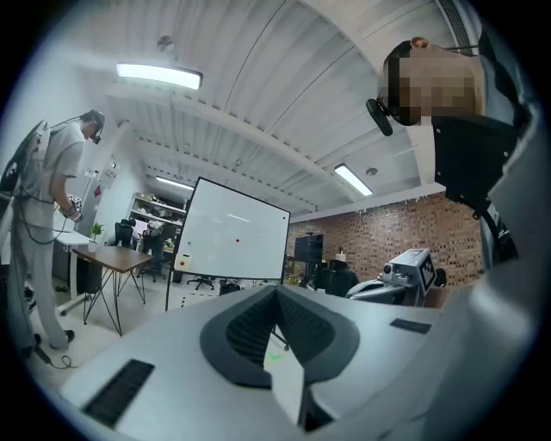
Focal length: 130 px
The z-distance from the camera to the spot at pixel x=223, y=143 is 2792 mm.
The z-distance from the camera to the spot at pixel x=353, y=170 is 3096 mm.
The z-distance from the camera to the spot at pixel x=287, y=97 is 1648 mm.
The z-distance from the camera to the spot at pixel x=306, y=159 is 2957 mm.
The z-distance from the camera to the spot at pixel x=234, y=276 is 1446 mm.
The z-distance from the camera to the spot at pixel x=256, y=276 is 1630 mm.
